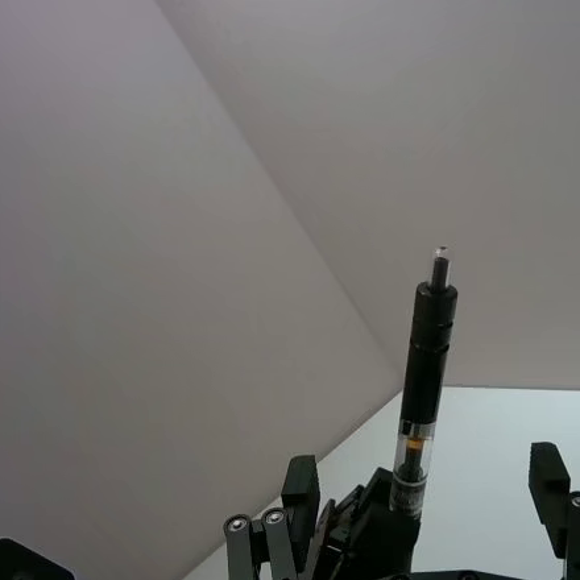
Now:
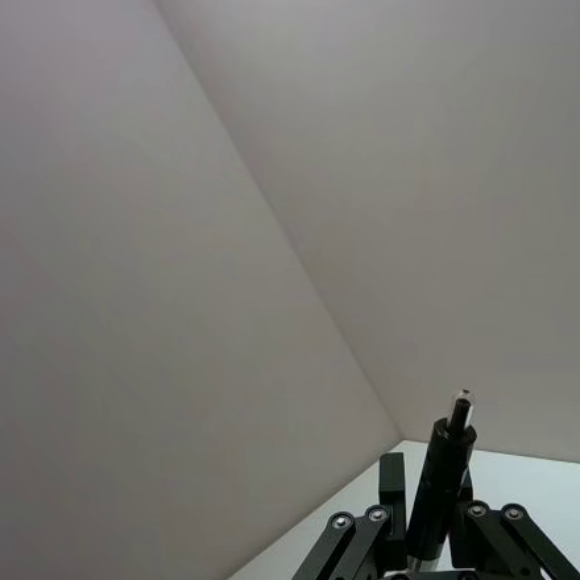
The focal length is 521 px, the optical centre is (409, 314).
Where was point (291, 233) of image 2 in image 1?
[283, 184]
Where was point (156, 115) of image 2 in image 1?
[133, 65]
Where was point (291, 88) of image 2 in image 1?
[271, 26]
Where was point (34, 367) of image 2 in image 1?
[36, 329]
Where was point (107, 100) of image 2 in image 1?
[81, 51]
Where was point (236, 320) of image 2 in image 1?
[234, 274]
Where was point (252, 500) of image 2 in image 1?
[263, 449]
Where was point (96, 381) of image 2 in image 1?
[99, 340]
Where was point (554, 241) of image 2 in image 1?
[548, 164]
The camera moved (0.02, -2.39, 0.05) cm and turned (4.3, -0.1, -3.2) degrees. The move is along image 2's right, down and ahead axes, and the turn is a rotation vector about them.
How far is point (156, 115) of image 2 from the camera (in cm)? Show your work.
Same point in image 1: (133, 65)
Lens distortion: small
Without the rotation = (133, 65) rotated by (-4.3, 0.1, 3.2) degrees = (156, 97)
Shift in y = 97 - 115 = -18 px
Pixels from centre = 97 - 314 = -217 px
Depth = (focal length * move down - pixels from centre * move ahead) / shift = (521 * (-2.39) - (-217) * 0.05) / (-18) = (-1245.19 - (-10.85)) / (-18) = -1234.34 / (-18) = 68.6 cm
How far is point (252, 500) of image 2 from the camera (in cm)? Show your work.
Same point in image 1: (263, 449)
Lens distortion: small
Without the rotation = (263, 449) rotated by (-4.3, 0.1, 3.2) degrees = (252, 483)
Shift in y = 483 - 500 = -17 px
Pixels from centre = 483 - 314 = 169 px
Depth = (focal length * move down - pixels from centre * move ahead) / shift = (521 * (-2.39) - 169 * 0.05) / (-17) = (-1245.19 - 8.45) / (-17) = -1253.64 / (-17) = 73.7 cm
